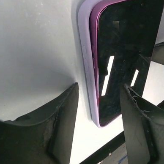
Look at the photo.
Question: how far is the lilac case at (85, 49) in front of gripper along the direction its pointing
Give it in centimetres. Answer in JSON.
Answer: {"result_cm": 1.2}

